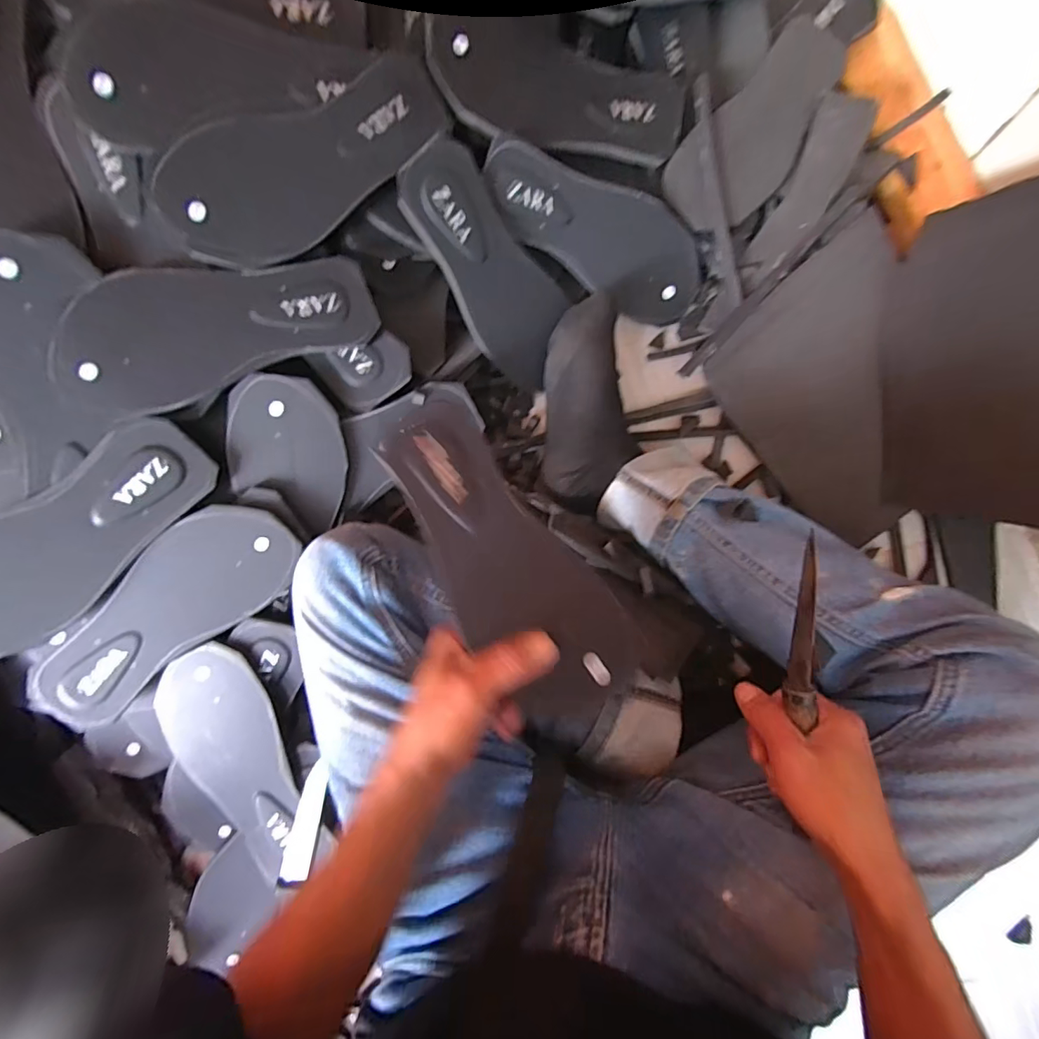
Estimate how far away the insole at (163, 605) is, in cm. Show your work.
Endpoints: (32, 705), (278, 523)
Real size ≈ 27.5 cm
Size in the image = √((278 - 32)² + (705 - 523)²) = 306 px
Focal length ≈ 480 px
Depth = focal length · real size / size in the image = 480 · 27.5 / 306 = 43.1 cm
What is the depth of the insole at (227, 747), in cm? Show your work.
Endpoints: (190, 652), (262, 827)
Real size ≈ 18.2 cm
Size in the image = √((262 - 190)² + (827 - 652)²) = 189 px
Depth = focal length · real size / size in the image = 480 · 18.2 / 189 = 46.2 cm
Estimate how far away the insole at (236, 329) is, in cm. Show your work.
Endpoints: (52, 347), (378, 331)
Real size ≈ 27.7 cm
Size in the image = √((378 - 52)² + (347 - 331)²) = 326 px
Depth = focal length · real size / size in the image = 480 · 27.7 / 326 = 40.8 cm
